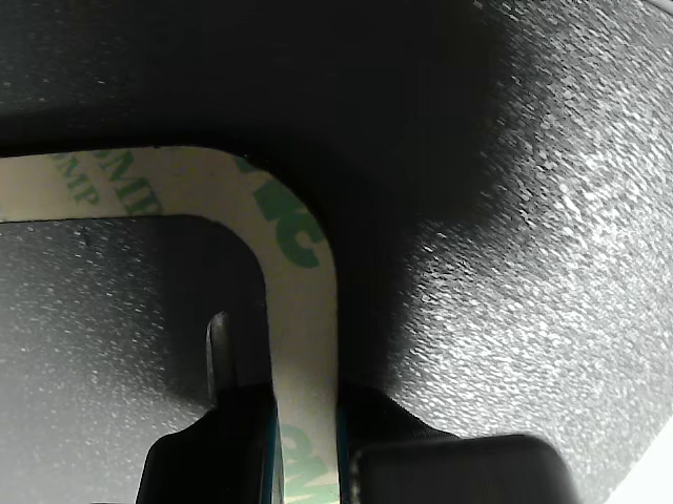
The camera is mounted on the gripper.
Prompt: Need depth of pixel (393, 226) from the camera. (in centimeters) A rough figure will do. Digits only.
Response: 11

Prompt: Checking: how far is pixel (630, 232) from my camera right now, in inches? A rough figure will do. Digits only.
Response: 5

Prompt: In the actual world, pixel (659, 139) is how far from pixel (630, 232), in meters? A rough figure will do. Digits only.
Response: 0.02

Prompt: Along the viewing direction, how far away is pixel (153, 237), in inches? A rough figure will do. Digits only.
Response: 4

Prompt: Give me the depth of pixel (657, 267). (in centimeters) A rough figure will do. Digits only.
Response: 12

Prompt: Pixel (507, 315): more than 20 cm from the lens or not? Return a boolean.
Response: False

